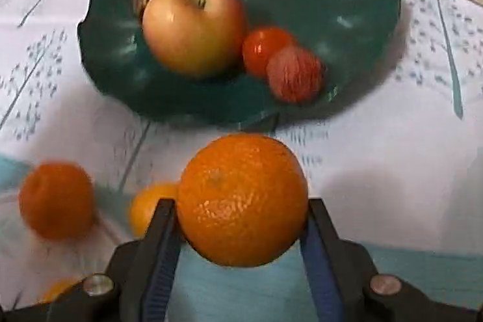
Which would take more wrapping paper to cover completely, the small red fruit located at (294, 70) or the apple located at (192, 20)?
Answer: The apple.
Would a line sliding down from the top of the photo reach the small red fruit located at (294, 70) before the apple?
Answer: No.
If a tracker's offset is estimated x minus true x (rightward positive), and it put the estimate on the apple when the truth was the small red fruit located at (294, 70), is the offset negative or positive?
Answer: Negative.
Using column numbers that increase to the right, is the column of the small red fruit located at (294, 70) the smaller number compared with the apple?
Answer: No.
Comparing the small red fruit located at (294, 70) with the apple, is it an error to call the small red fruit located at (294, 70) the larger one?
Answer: Yes.
